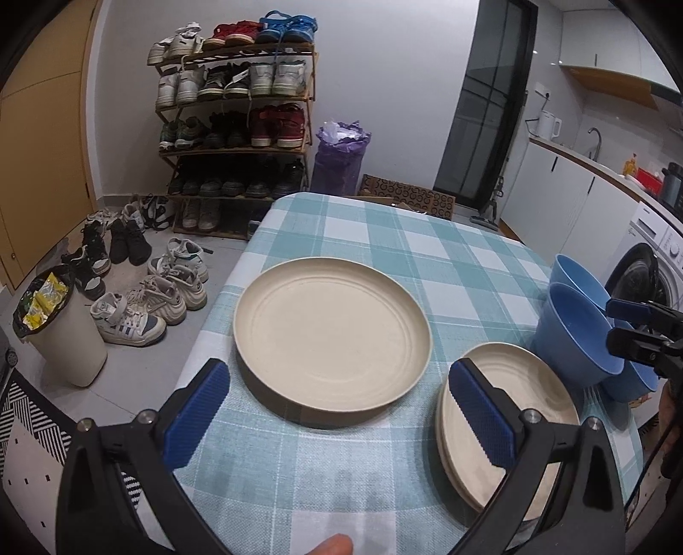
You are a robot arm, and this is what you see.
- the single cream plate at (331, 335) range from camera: 27 cm
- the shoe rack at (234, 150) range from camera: 87 cm
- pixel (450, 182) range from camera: 183 cm
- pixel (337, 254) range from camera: 39 cm
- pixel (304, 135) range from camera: 90 cm
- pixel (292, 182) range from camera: 104 cm
